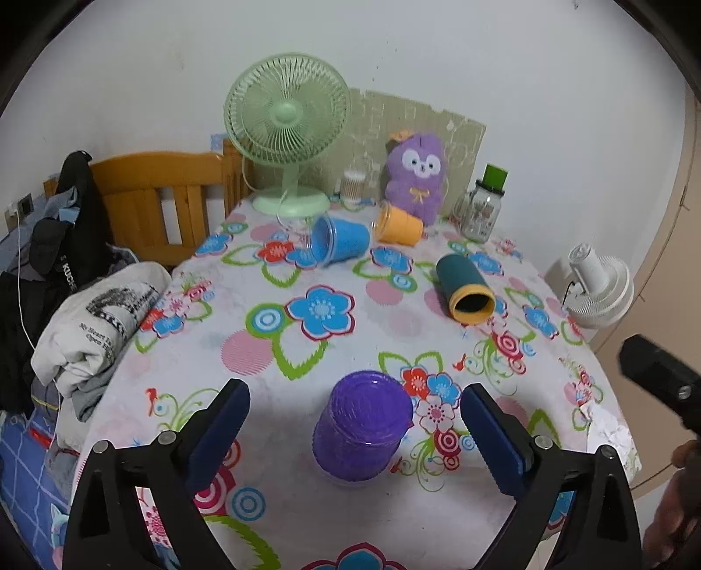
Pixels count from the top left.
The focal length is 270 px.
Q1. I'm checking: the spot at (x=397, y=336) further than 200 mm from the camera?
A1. Yes

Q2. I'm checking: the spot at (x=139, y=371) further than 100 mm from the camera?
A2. Yes

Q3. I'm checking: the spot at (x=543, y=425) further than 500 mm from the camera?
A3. No

